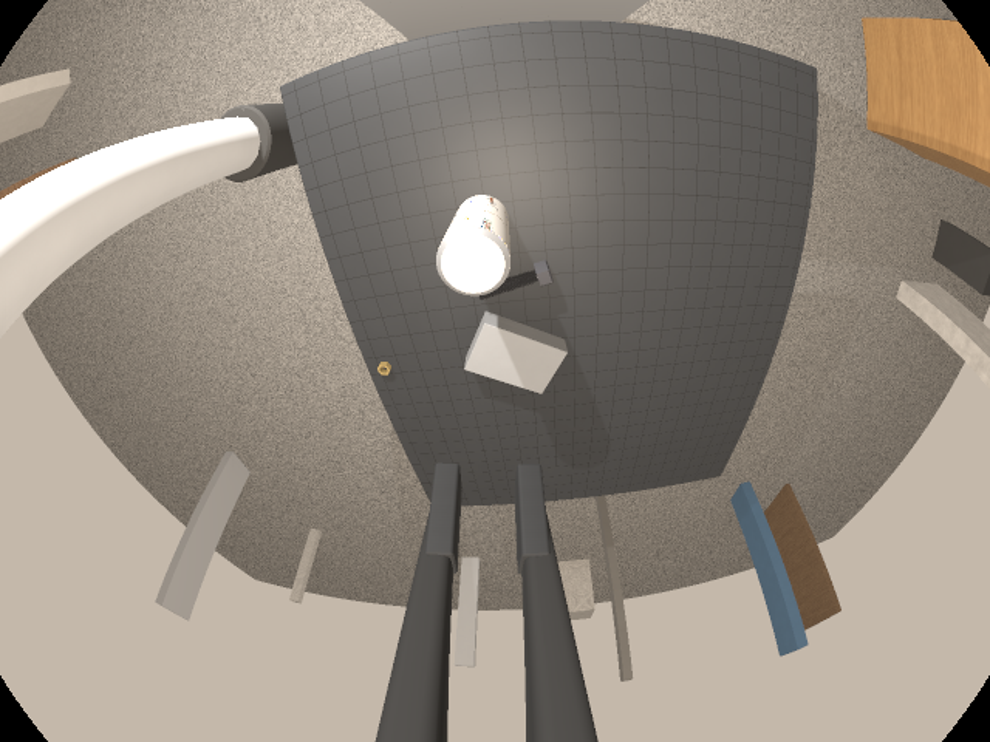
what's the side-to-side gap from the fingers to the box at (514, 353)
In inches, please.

Something like 1.0 in right.

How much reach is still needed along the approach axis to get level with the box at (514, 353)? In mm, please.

About 273 mm, forward only.

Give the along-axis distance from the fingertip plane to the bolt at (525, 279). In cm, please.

Something like 28.6 cm.

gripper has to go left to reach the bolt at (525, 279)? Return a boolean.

False

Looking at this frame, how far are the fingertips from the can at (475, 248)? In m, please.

The gap is 0.172 m.

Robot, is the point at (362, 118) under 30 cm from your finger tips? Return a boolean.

False

